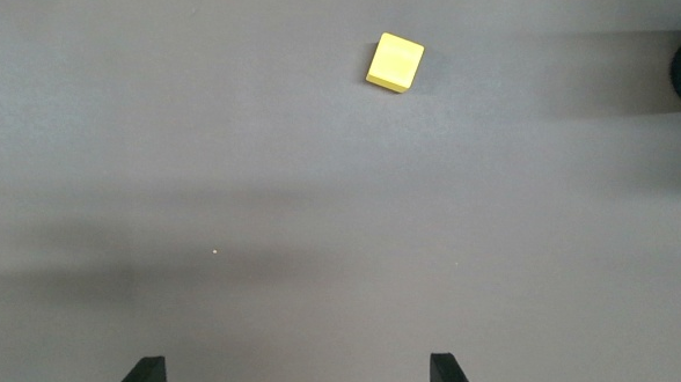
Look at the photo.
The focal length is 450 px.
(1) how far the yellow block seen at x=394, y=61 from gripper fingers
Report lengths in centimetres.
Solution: 41 centimetres
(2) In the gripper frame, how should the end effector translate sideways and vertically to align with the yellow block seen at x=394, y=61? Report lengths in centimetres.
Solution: right 9 centimetres / up 17 centimetres
